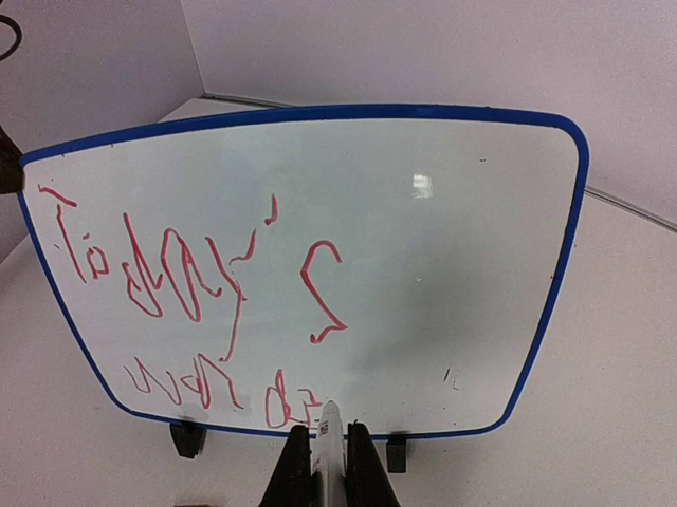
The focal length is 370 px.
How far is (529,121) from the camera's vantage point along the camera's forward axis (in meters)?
0.125

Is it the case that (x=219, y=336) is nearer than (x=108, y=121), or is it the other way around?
(x=219, y=336)

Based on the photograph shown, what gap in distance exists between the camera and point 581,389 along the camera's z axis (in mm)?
247

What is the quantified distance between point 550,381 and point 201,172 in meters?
0.300

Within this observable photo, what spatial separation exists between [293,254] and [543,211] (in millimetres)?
115

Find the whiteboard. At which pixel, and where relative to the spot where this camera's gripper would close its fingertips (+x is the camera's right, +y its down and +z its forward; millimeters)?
[455,264], offset (55, -48, 67)

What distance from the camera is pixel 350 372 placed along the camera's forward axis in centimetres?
20.0

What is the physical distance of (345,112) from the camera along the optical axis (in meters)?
0.131

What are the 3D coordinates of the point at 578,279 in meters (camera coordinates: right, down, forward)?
(0.255, 0.022, 0.316)

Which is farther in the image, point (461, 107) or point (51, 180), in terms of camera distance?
point (51, 180)

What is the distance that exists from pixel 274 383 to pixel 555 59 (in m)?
0.465

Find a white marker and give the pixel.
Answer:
(330, 428)

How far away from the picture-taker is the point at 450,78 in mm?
443

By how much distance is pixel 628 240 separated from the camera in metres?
0.341

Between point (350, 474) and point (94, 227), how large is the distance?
6.78 inches

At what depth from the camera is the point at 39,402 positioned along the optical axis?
27.0cm

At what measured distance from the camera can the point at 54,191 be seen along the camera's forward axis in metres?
0.156

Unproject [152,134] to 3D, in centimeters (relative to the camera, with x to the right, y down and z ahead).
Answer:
(-7.7, -5.3, 13.9)

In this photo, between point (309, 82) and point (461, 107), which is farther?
point (309, 82)
